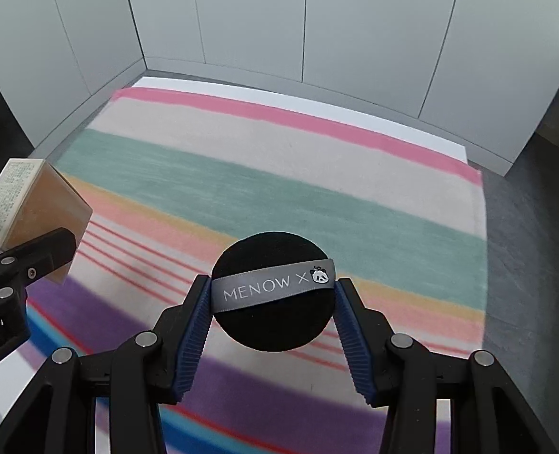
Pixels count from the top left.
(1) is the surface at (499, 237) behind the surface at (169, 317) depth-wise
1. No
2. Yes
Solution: 2
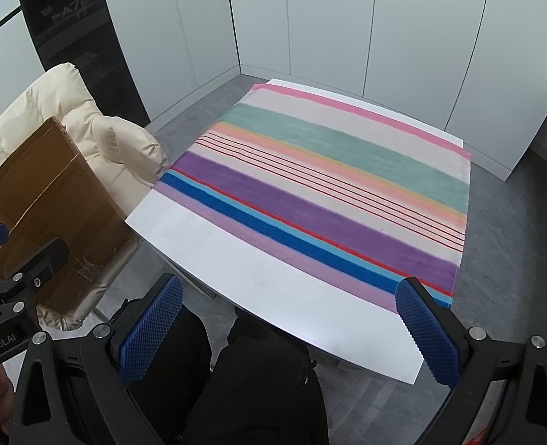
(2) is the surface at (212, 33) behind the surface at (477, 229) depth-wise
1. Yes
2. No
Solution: 1
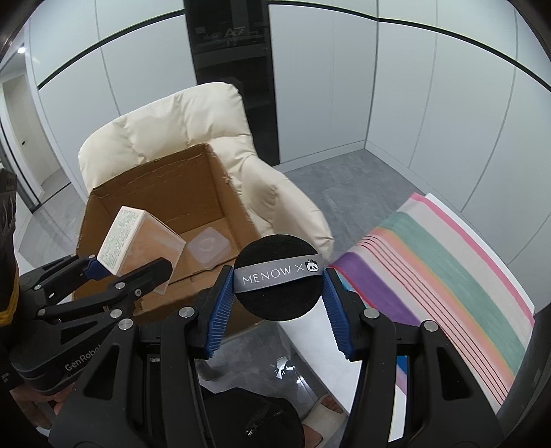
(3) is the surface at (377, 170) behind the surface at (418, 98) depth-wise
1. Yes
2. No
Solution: 1
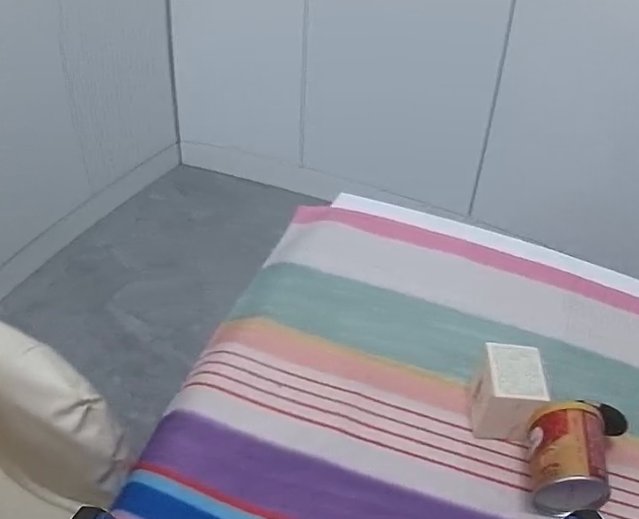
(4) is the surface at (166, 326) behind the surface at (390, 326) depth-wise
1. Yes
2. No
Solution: 1
